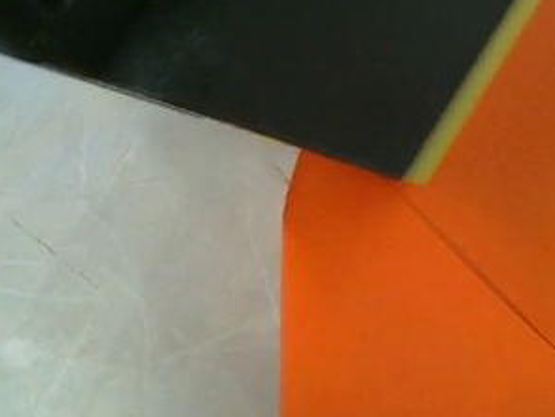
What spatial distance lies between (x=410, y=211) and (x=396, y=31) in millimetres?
68

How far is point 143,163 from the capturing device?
0.153 metres

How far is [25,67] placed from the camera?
0.164 m

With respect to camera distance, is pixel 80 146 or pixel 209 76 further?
pixel 80 146

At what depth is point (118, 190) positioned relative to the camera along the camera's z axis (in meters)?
0.151

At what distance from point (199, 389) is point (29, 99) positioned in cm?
7.3

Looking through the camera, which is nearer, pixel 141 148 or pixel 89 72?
pixel 89 72

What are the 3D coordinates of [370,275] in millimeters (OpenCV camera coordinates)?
(17, 12, 138)

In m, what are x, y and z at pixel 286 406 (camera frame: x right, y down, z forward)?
(0.002, 0.035, 0.132)

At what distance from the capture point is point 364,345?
134 mm

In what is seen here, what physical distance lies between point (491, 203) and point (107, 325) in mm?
76

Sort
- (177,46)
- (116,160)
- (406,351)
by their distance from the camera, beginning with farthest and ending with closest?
(116,160) > (406,351) > (177,46)

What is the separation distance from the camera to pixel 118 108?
0.158 m

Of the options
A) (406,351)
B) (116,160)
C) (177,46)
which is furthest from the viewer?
(116,160)

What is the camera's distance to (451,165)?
143 mm

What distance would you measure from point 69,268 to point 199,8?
93 mm

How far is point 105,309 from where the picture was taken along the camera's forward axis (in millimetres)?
142

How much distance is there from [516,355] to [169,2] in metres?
0.094

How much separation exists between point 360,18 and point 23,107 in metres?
0.107

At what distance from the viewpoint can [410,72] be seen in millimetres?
81

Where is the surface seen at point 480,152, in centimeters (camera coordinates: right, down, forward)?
(3.9, -1.1, 14.3)

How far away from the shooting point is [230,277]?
0.142m

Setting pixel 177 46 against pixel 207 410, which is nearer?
pixel 177 46
